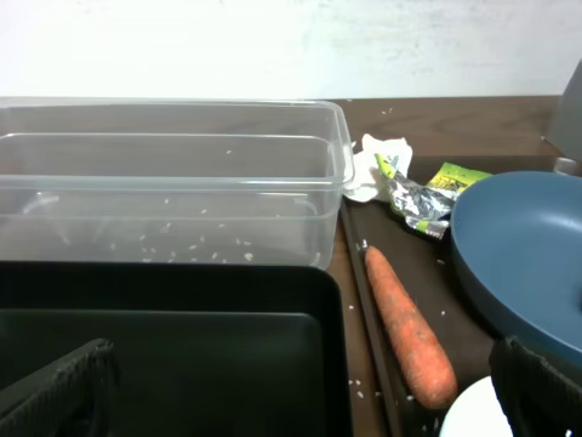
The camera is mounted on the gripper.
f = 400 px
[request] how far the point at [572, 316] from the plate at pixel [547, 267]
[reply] About 4.9 cm.
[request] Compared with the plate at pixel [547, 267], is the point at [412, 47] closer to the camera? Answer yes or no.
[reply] No.
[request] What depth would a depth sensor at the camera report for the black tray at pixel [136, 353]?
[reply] About 26.1 cm.
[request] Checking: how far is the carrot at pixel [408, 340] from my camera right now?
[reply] About 24.0 cm.
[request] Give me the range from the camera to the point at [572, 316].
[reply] About 28.0 cm.
